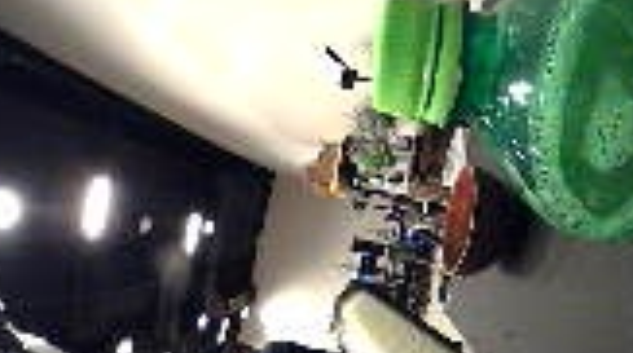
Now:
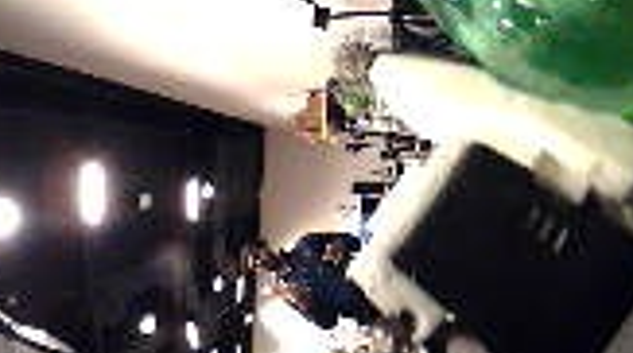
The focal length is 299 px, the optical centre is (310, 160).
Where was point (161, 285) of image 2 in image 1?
[147, 311]
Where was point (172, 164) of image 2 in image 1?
[177, 194]
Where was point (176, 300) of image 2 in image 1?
[159, 329]
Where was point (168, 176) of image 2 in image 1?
[172, 205]
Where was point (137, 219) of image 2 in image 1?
[136, 241]
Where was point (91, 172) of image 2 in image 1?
[97, 186]
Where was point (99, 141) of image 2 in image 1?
[110, 157]
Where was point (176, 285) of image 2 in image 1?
[161, 313]
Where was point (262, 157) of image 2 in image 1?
[266, 202]
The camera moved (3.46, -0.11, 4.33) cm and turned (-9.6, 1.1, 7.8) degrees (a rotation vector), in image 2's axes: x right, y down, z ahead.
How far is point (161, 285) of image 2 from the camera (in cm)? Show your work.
Same point in image 1: (147, 311)
Lens distortion: too large to triangulate
Depth by eye ≈ 420.8 cm
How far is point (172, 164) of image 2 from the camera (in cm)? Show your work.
Same point in image 1: (177, 194)
Lens distortion: too large to triangulate
Depth by eye ≈ 456.9 cm
